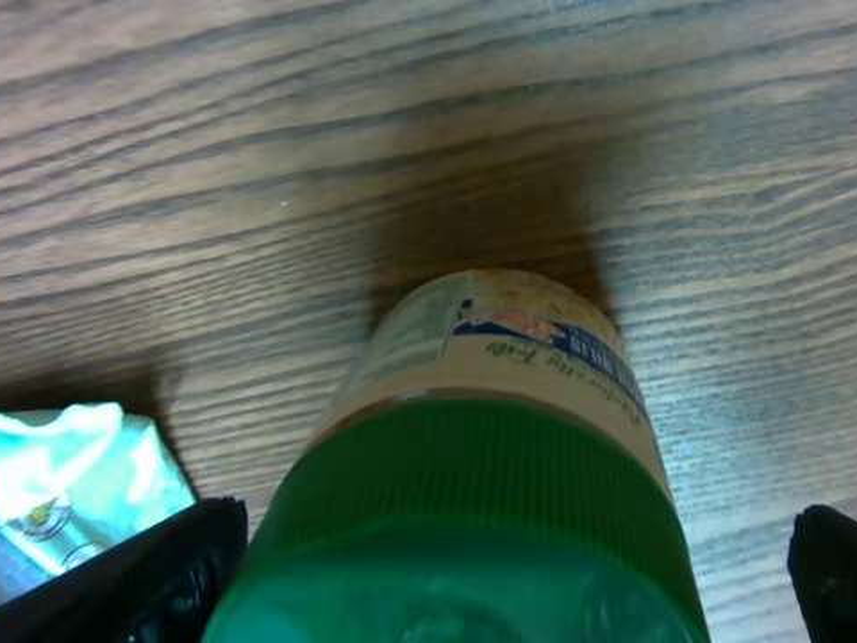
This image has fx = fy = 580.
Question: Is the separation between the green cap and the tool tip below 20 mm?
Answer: nope

